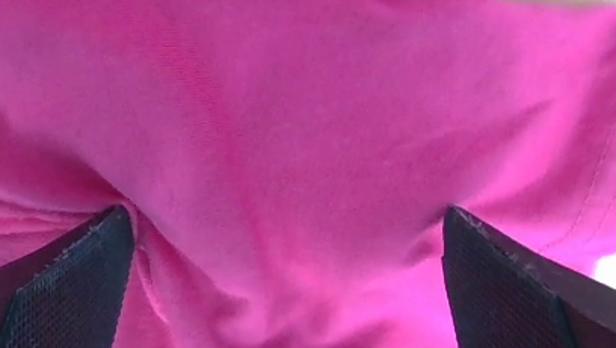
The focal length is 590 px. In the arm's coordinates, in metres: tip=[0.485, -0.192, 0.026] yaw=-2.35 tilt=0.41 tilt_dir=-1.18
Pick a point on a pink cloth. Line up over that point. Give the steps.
Pink cloth: at (187, 0)
Where the gripper would land: (286, 223)
Error right in the image ≈ -0.020 m
Error up in the image ≈ 0.056 m
Image right, in the arm's axes = (cos(yaw), sin(yaw)) = (cos(-2.35), sin(-2.35)) = (-0.703, -0.711)
Image up, in the arm's axes = (-sin(yaw), cos(yaw)) = (0.711, -0.703)
Move = error right · image right + error up · image up = -0.020 · (-0.703, -0.711) + 0.056 · (0.711, -0.703) = (0.054, -0.025) m
Target = tip + move = (0.485, -0.192) + (0.054, -0.025) = (0.539, -0.217) m
Distance to move = √(0.054² + (-0.025)²) = 0.060 m
Lined up already (within 0.02 m)? 0.060 ≥ 0.02, so no
